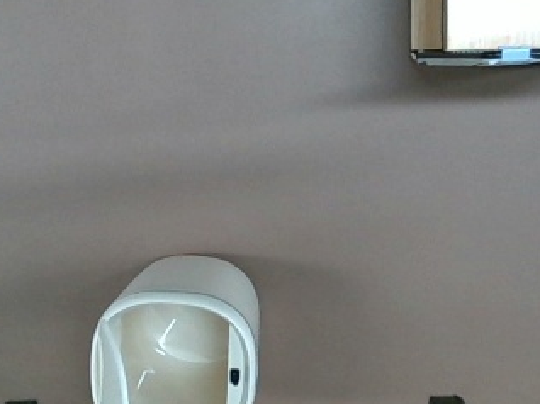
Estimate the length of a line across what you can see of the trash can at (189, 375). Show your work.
Actual span ~ 13.7 cm
Opposite edges: (90, 375), (257, 375)
Span in pixels = 257 - 90 = 167 px
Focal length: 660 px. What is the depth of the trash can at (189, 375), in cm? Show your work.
Depth = focal length * actual span / span in pixels = 660 * 13.7 / 167 = 54.1 cm
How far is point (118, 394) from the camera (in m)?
0.516
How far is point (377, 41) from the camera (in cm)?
59.4
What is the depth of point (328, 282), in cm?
63.4
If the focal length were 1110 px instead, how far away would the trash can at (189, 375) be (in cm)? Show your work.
Depth = focal length * actual span / span in pixels = 1110 * 13.7 / 167 = 91.1 cm
